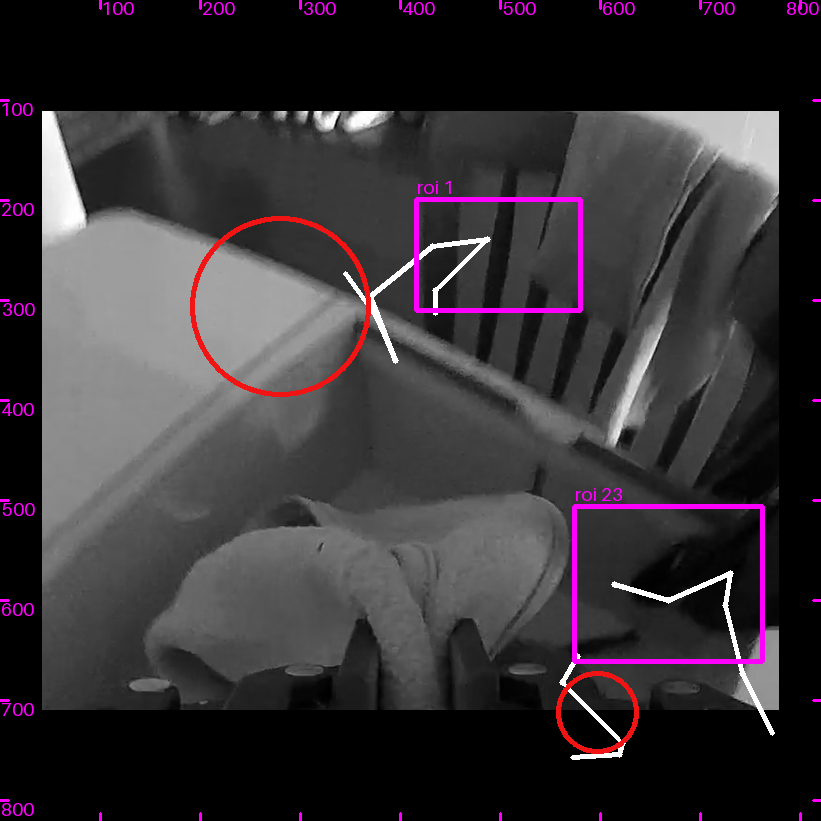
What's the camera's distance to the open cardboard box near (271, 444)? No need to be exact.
31 cm
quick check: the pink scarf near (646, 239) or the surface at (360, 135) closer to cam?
The pink scarf near (646, 239)
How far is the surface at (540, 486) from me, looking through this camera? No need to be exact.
30 cm
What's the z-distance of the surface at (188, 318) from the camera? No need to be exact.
49 cm
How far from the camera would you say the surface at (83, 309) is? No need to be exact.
50 cm
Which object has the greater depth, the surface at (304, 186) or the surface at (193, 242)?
The surface at (304, 186)
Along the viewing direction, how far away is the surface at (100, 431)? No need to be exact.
42 cm
